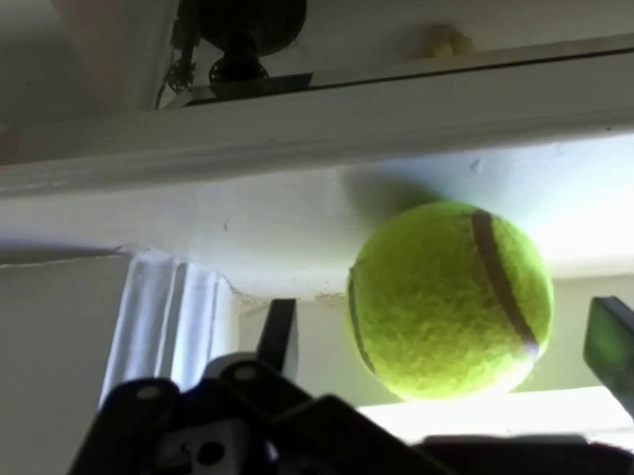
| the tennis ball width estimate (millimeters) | 57 |
